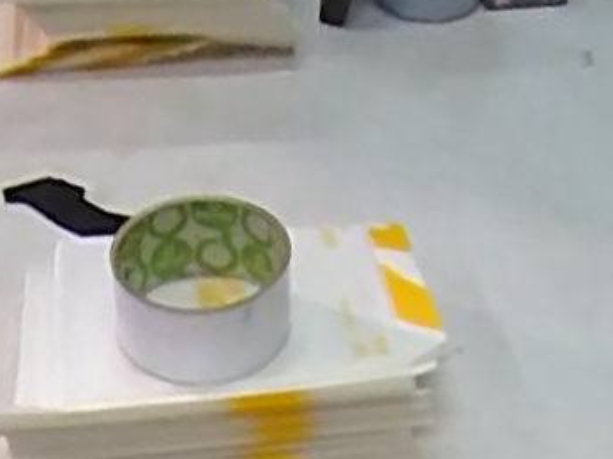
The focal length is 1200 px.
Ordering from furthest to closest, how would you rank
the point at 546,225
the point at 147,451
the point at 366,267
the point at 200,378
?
the point at 546,225, the point at 366,267, the point at 200,378, the point at 147,451

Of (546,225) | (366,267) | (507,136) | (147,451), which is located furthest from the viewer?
(507,136)

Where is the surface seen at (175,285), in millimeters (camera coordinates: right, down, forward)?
(-67, 28, 610)

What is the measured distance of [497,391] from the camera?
1.980 feet

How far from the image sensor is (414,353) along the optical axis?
1.841ft

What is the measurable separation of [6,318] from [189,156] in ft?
0.65

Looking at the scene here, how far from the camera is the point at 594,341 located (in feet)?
2.05

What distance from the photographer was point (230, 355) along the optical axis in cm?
53.8

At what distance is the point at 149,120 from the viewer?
81.6 cm

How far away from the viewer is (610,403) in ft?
1.93

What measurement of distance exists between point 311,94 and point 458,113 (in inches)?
4.09

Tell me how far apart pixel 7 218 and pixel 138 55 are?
0.744 ft

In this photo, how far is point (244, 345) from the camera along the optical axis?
1.763 feet

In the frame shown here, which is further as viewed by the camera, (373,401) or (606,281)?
(606,281)

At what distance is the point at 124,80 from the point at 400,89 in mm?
202

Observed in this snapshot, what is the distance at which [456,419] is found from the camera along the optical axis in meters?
0.57

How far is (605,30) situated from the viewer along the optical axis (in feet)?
3.02

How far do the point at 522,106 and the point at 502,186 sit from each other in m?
0.14

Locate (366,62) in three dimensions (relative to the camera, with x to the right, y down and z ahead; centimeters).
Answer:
(4.3, -12.2, 89.2)

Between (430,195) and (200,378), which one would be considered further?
(430,195)

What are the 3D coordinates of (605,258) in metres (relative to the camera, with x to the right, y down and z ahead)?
(0.162, 0.016, 0.669)

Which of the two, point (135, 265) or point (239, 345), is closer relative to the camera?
point (239, 345)

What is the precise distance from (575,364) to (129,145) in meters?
0.33
